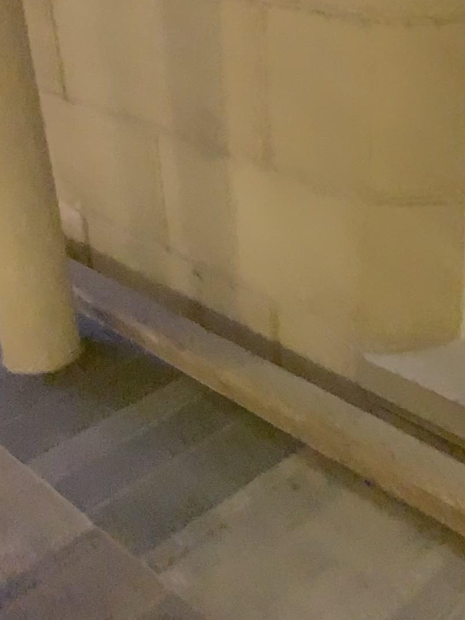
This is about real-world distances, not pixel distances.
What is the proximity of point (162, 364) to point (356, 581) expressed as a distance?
0.93 m

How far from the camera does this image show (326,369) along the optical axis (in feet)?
8.11

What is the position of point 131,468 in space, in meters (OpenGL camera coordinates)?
(-0.23, -0.37, -2.17)

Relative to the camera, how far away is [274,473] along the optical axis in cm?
211

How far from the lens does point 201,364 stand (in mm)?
2437

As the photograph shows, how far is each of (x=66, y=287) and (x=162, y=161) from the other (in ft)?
1.55

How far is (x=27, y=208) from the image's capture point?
2.38m

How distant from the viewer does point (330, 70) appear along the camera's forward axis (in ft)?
6.85

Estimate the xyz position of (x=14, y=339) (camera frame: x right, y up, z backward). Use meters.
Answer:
(-0.59, -0.08, -2.54)

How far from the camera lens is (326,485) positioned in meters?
2.06

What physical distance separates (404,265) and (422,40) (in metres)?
0.54

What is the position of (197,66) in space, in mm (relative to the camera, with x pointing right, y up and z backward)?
(-95, 646, -2438)

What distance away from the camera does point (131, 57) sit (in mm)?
2657

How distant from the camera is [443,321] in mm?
2280

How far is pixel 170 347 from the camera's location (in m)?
2.51
